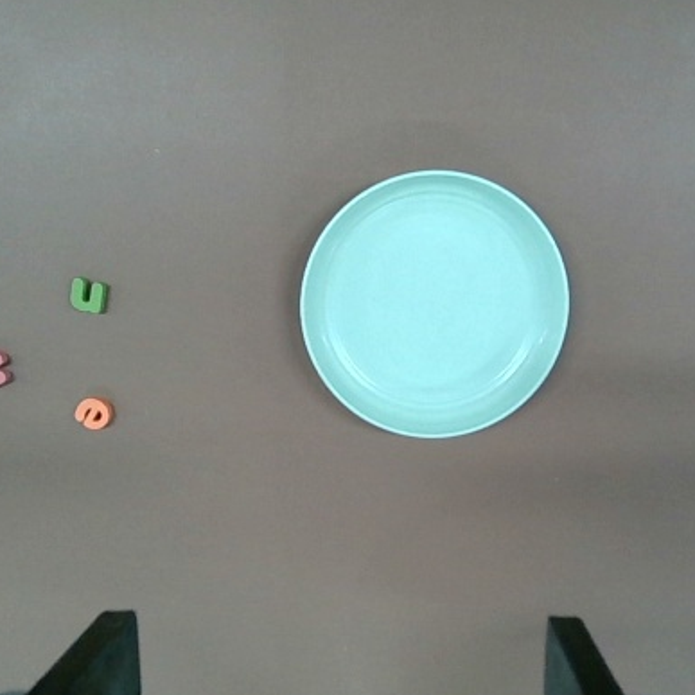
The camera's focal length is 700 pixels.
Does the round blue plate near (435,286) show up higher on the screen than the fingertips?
Yes.

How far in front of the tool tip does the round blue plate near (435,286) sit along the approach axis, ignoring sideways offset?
Estimated 37.9 centimeters.

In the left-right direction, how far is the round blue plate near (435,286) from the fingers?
Around 4.6 centimeters right.

